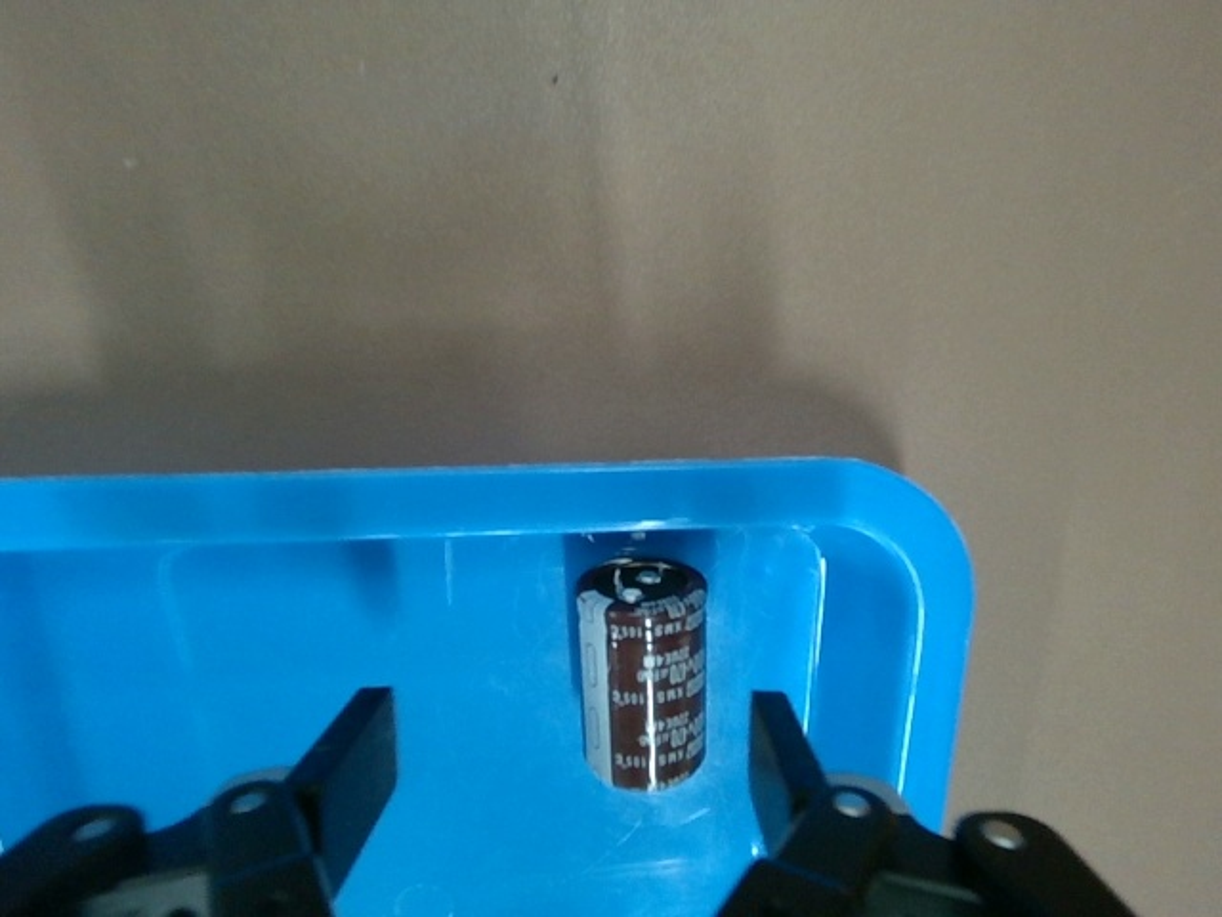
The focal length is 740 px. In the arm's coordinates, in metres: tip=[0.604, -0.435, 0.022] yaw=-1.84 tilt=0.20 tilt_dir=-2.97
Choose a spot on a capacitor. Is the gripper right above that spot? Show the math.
Capacitor: pixel (650, 669)
Spot straight below the gripper: (567, 678)
Gap right in the image ≈ 0.018 m
Gap up in the image ≈ 0.018 m
Image right, in the arm's axes = (cos(yaw), sin(yaw)) = (cos(-1.84), sin(-1.84)) = (-0.266, -0.964)
Image up, in the arm's axes = (-sin(yaw), cos(yaw)) = (0.964, -0.266)
Move = gap right × image right + gap up × image up = 0.018 × (-0.266, -0.964) + 0.018 × (0.964, -0.266) = (0.013, -0.022) m
New position = tip + move = (0.604, -0.435) + (0.013, -0.022) = (0.617, -0.457) m
Length of the move = √(0.013² + (-0.022)²) = 0.026 m
Lined up (within 0.02 m)? 0.026 ≥ 0.02, so no
